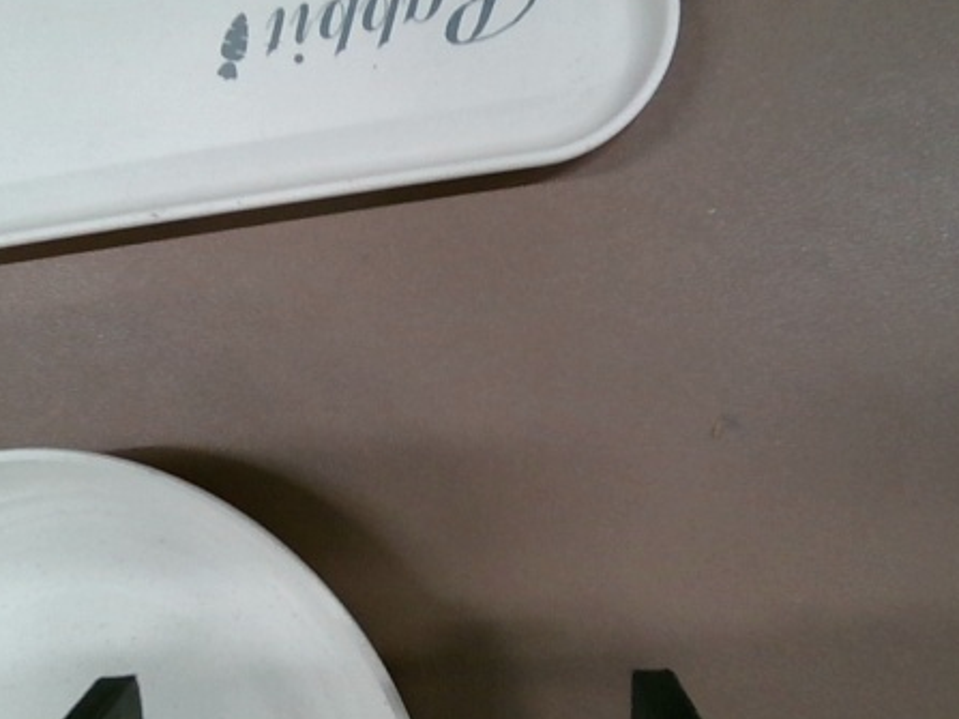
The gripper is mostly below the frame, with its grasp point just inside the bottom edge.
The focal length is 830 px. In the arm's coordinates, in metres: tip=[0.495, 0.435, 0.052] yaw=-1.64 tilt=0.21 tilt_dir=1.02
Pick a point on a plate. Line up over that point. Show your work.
Plate: at (28, 685)
Where the gripper would land: (435, 614)
Offset right in the picture ≈ -0.114 m
Offset up in the picture ≈ -0.024 m
Picture right, in the arm's axes = (cos(yaw), sin(yaw)) = (cos(-1.64), sin(-1.64)) = (-0.069, -0.998)
Picture up, in the arm's axes = (-sin(yaw), cos(yaw)) = (0.998, -0.069)
Move = offset right * picture right + offset up * picture up = -0.114 * (-0.069, -0.998) + (-0.024) * (0.998, -0.069) = (-0.016, 0.115) m
Goal = tip + move = (0.495, 0.435) + (-0.016, 0.115) = (0.479, 0.550) m
Distance to move = sqrt((-0.016)^2 + 0.115^2) = 0.116 m
Lined up to begin with (within 0.02 m)? 0.116 >= 0.02, so no
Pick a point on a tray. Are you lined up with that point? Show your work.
Tray: at (179, 37)
Where the gripper would land: (435, 614)
Offset right in the picture ≈ -0.067 m
Offset up in the picture ≈ 0.151 m
Picture right, in the arm's axes = (cos(yaw), sin(yaw)) = (cos(-1.64), sin(-1.64)) = (-0.069, -0.998)
Picture up, in the arm's axes = (-sin(yaw), cos(yaw)) = (0.998, -0.069)
Move = offset right * picture right + offset up * picture up = -0.067 * (-0.069, -0.998) + 0.151 * (0.998, -0.069) = (0.155, 0.056) m
Goal = tip + move = (0.495, 0.435) + (0.155, 0.056) = (0.650, 0.491) m
Distance to move = sqrt(0.155^2 + 0.056^2) = 0.165 m
Lined up (within 0.02 m)? 0.165 >= 0.02, so no
